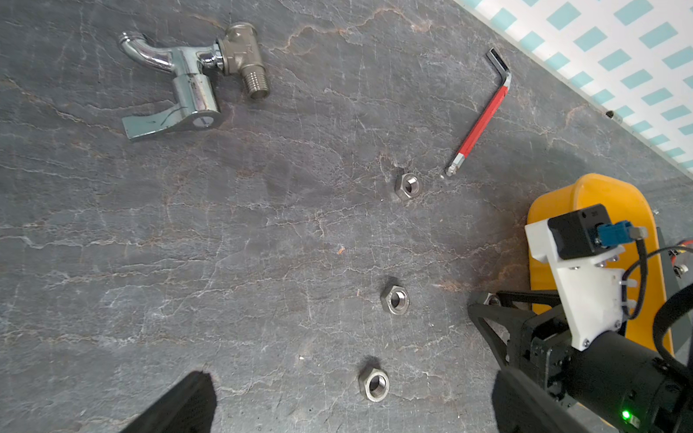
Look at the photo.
how much farther pixel <517, 99> is than pixel <173, 340>:
0.196 meters
d(pixel <291, 236>, pixel <517, 99>):
0.359 meters
pixel <291, 236> observed depth:
0.252 meters
camera range gap pixel <555, 163> over pixel <327, 319>:
0.160 meters
